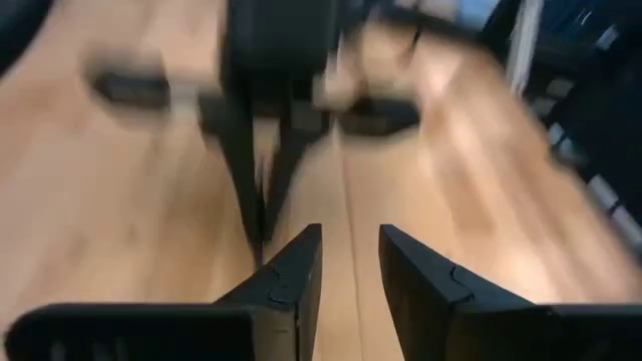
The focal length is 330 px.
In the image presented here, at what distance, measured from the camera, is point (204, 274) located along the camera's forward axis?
19.2 centimetres

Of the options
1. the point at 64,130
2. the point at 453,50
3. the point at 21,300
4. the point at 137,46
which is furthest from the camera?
the point at 453,50

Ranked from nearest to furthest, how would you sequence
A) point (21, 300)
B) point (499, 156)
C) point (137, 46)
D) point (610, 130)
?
point (21, 300), point (137, 46), point (499, 156), point (610, 130)

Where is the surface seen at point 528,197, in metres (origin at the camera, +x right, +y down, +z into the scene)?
(0.207, 0.014, 0.326)

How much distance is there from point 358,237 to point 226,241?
9.4 centimetres

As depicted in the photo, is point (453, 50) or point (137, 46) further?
point (453, 50)

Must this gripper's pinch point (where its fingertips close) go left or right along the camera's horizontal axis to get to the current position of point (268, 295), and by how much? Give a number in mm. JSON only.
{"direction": "left", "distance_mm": 20}

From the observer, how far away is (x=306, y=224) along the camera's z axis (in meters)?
0.234

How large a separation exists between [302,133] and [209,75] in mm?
175

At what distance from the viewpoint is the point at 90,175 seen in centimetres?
21.3

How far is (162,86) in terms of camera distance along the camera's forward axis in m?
0.181

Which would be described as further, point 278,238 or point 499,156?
point 499,156

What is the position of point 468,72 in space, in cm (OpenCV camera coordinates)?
(21.8, -16.6, 48.3)

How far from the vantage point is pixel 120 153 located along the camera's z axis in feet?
0.756

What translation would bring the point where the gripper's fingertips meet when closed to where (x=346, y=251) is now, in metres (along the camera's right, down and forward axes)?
(0.006, 0.029, 0.119)

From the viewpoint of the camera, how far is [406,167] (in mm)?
304

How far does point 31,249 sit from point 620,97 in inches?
32.73

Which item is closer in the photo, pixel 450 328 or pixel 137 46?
pixel 450 328

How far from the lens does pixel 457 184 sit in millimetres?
308

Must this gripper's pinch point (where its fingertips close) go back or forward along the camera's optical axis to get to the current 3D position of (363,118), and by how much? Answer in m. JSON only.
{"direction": "forward", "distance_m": 0.090}

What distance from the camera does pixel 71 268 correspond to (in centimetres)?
17.5

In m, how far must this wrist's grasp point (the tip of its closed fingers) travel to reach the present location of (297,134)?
0.096

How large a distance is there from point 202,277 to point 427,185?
0.204 metres

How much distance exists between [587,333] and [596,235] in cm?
37.0

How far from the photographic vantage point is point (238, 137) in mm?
176

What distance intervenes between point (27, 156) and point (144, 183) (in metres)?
0.074

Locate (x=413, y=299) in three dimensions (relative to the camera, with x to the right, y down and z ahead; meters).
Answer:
(0.021, 0.027, 0.077)
